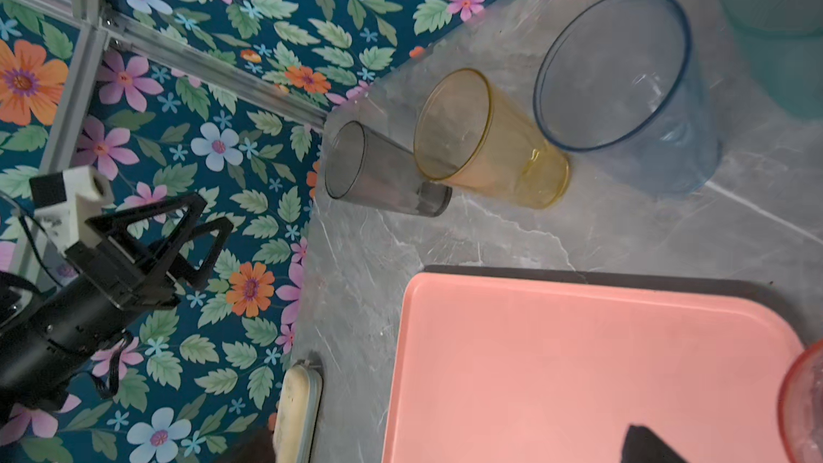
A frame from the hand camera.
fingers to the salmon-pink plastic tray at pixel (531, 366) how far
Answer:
roughly 0.271 m
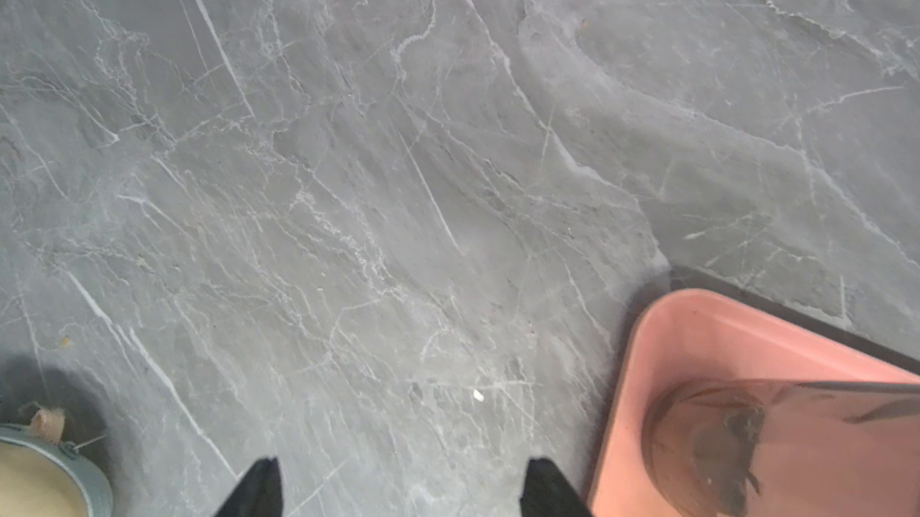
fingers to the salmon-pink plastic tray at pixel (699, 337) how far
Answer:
roughly 0.213 m
